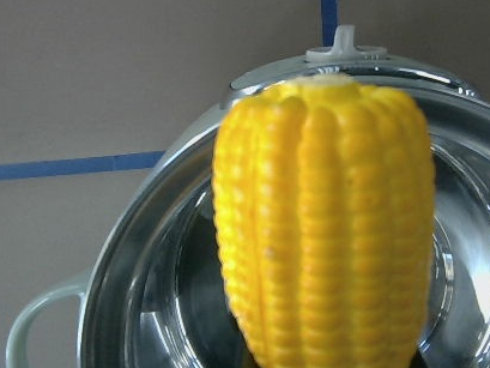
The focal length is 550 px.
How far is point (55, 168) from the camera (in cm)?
35.6
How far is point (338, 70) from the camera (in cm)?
23.6
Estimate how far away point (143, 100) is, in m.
0.35
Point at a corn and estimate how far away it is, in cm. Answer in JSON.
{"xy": [322, 166], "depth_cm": 11.0}
